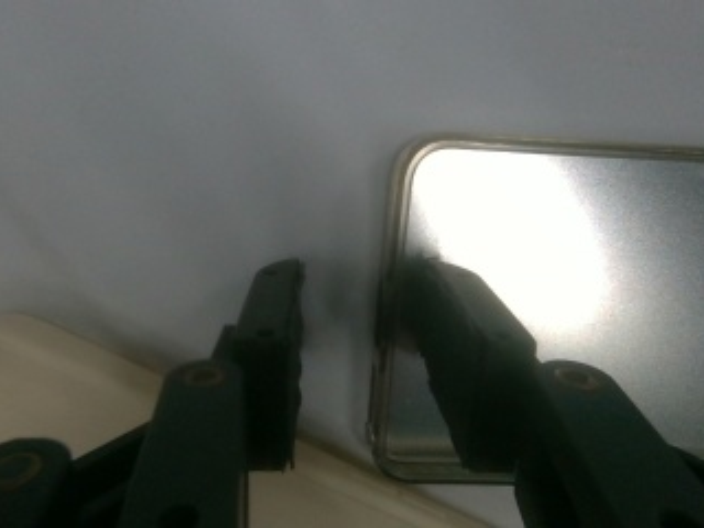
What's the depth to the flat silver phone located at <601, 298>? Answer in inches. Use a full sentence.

The flat silver phone located at <601, 298> is at a depth of 4.6 inches.

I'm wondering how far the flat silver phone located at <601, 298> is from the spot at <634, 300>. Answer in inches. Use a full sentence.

The actual distance between the spot at <634, 300> and the flat silver phone located at <601, 298> is close to 0.3 inches.

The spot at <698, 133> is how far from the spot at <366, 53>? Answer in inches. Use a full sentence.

The vector from the spot at <366, 53> to the spot at <698, 133> has a length of 3.0 inches.

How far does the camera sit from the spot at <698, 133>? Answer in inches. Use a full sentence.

The spot at <698, 133> lies at roughly 4.3 inches from the camera.

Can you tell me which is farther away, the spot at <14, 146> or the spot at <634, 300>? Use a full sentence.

Seen from the camera, of the spot at <14, 146> and the spot at <634, 300> the further one is the spot at <634, 300>.

